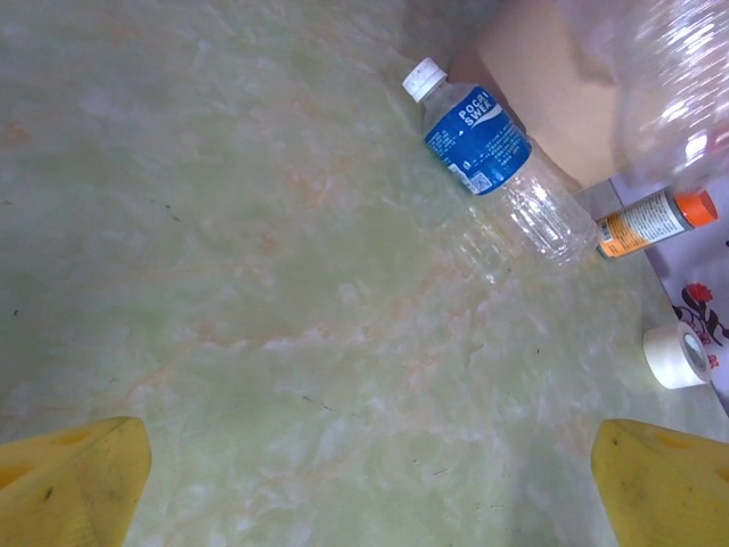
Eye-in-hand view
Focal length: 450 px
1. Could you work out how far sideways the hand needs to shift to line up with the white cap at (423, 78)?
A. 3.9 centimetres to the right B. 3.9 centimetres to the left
A
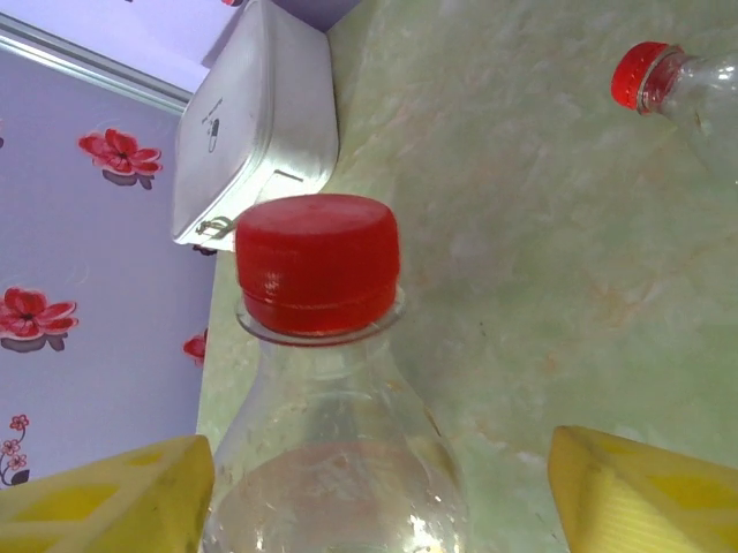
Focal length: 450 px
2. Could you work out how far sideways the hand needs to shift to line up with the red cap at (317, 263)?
1.0 centimetres to the left
